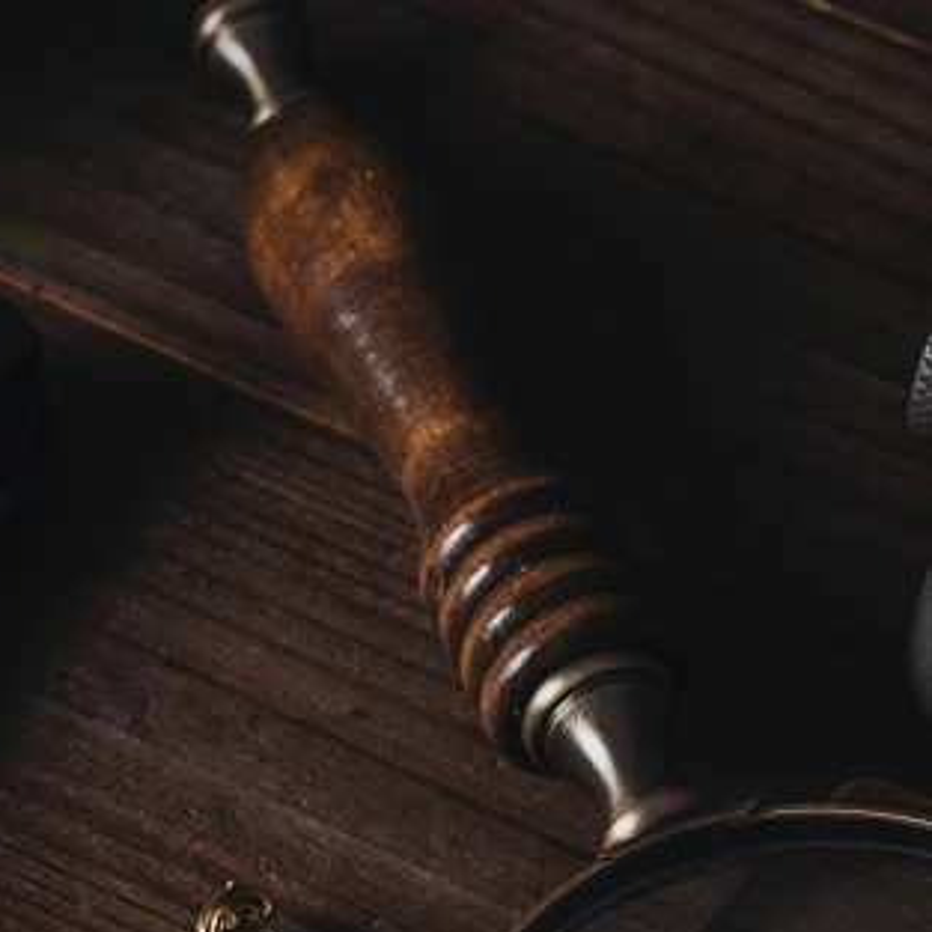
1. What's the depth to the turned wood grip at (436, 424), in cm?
62.7
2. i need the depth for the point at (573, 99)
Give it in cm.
69.7
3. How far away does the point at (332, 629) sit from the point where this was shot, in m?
0.651
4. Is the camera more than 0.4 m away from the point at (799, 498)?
Yes
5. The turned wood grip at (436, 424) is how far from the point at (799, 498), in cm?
6.0
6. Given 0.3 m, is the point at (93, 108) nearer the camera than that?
No
